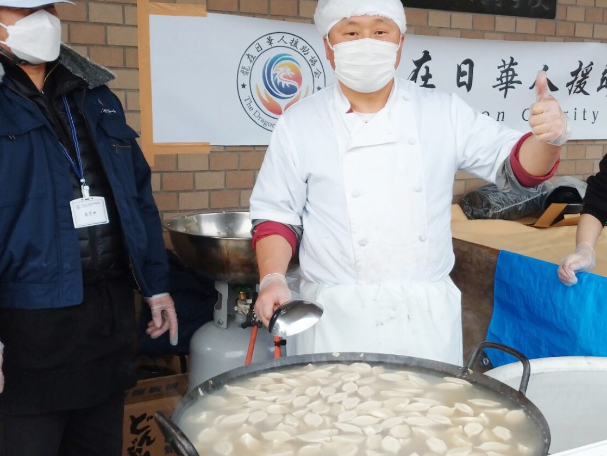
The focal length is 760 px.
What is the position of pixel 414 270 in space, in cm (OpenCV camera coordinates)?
(33, 13, 227)

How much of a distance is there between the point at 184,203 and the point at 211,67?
0.69 m

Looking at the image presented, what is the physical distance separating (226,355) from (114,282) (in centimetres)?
67

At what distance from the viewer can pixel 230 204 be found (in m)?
3.99

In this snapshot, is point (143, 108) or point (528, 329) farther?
point (143, 108)

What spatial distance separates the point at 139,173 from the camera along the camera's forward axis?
8.98 feet

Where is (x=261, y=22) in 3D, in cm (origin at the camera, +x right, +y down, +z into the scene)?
(-22, -105, 391)

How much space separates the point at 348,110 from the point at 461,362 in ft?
3.57

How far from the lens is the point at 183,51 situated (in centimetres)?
374

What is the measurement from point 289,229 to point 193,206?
1.69m

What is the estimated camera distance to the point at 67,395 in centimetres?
245

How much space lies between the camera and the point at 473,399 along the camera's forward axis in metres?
1.62

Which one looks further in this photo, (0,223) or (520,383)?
(0,223)

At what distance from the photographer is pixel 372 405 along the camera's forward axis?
5.37 feet

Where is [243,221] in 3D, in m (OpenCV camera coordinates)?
(-0.29, -0.03, 3.79)

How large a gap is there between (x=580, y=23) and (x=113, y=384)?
386 centimetres

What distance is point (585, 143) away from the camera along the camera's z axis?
507 centimetres

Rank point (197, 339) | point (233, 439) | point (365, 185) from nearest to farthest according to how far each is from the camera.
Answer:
point (233, 439)
point (365, 185)
point (197, 339)

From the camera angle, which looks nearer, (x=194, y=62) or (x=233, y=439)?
(x=233, y=439)

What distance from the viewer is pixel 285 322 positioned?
1.75 metres

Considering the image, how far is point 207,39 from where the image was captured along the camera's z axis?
3.79m

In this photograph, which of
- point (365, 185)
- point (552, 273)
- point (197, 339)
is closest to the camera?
point (365, 185)

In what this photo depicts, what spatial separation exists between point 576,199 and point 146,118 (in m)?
2.48
